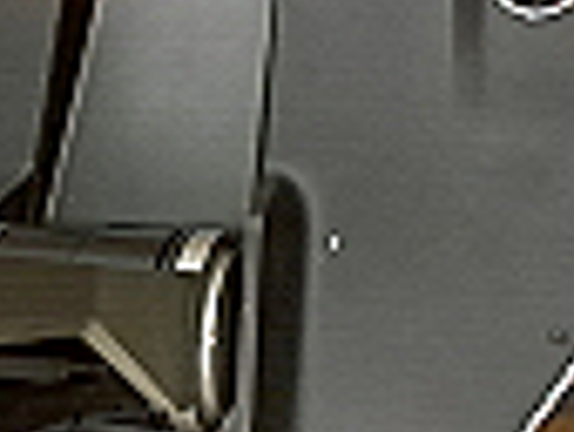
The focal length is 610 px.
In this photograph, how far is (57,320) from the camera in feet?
0.737

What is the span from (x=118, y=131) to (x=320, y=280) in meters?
0.216

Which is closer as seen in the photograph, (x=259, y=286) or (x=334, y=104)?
(x=259, y=286)

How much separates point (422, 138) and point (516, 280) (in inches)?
4.28

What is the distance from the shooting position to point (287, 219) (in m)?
0.421

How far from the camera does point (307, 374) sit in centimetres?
39.5

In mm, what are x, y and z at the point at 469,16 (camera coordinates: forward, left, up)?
(441, -122, 136)

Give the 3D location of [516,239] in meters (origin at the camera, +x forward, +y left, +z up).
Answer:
(0.406, -0.141, -0.015)

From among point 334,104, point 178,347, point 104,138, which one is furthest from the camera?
point 104,138

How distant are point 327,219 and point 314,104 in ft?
0.279

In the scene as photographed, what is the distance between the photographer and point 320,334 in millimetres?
400

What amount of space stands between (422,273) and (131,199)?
8.81 inches

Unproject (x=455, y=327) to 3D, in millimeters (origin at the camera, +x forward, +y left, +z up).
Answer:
(397, -103, -70)

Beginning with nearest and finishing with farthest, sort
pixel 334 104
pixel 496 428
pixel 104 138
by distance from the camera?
1. pixel 496 428
2. pixel 334 104
3. pixel 104 138

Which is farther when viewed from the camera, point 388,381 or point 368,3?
point 368,3

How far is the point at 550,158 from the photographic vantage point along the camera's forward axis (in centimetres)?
41.5

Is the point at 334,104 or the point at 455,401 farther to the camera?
the point at 334,104

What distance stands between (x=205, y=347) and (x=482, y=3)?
301mm

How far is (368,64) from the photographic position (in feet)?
1.458

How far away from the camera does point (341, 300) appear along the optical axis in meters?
0.405

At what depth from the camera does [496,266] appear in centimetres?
40.3

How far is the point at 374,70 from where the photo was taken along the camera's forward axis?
1.453ft

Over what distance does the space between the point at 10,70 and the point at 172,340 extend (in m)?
0.320
